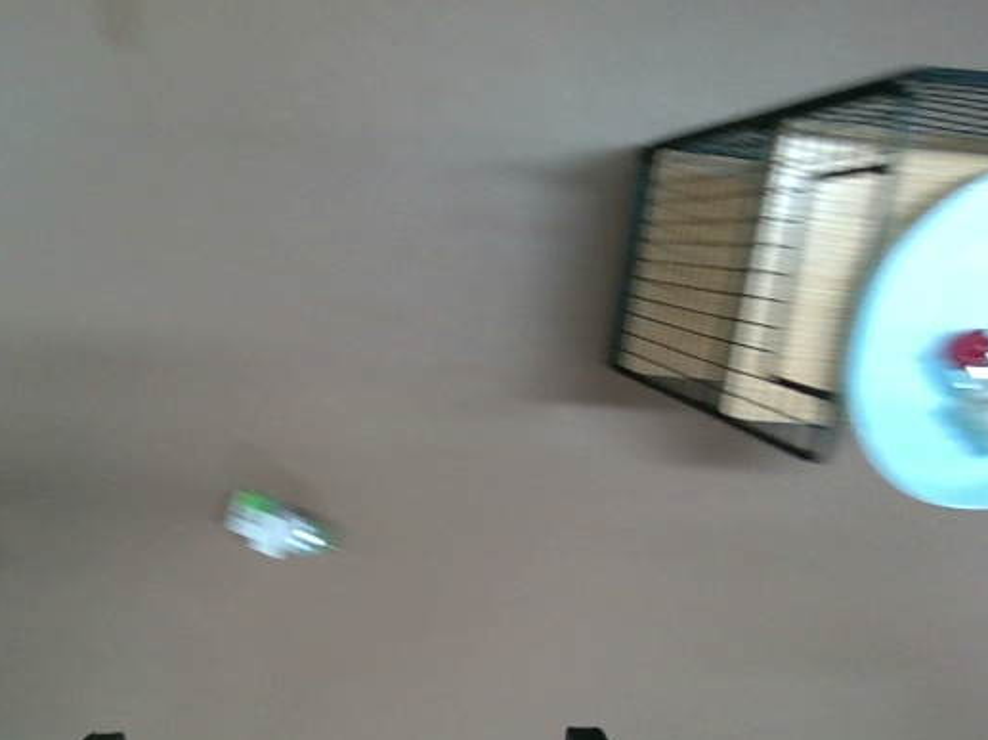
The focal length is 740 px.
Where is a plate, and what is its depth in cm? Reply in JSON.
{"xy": [910, 413], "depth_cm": 40.9}
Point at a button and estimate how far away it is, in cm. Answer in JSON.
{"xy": [969, 362], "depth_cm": 39.3}
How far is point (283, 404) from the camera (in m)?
0.542
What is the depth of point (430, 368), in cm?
54.4
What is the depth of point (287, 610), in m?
0.594
